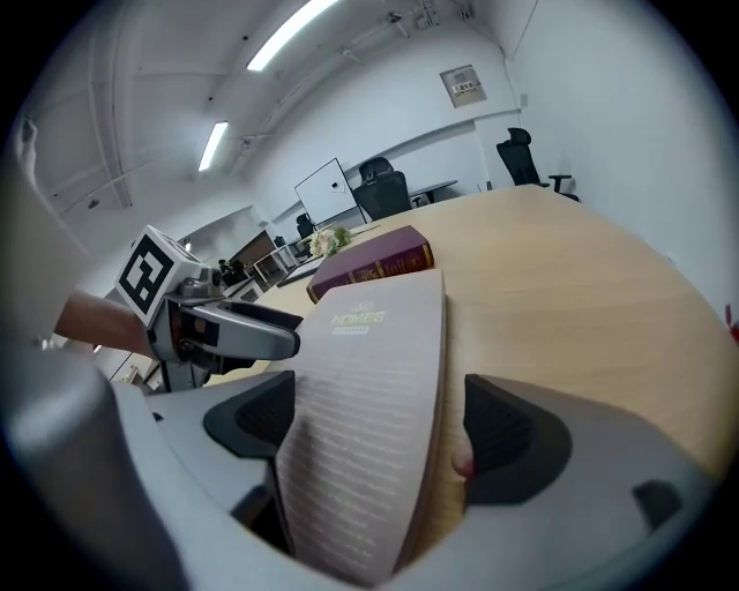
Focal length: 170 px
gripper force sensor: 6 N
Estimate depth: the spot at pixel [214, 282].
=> 15 cm
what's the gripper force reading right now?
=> 6 N
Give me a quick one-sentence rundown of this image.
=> A fisheye wrist view shows gripper jaws around a pale book on a wooden table, with a purple book behind it, another gripper at the left and an office in the background.
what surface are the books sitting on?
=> They're on a light wood tabletop.
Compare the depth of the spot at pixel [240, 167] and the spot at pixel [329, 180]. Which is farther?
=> the spot at pixel [240, 167]
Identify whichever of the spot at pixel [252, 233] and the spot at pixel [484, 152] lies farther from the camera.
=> the spot at pixel [252, 233]
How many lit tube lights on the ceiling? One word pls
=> Two
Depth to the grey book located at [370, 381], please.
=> 11 cm
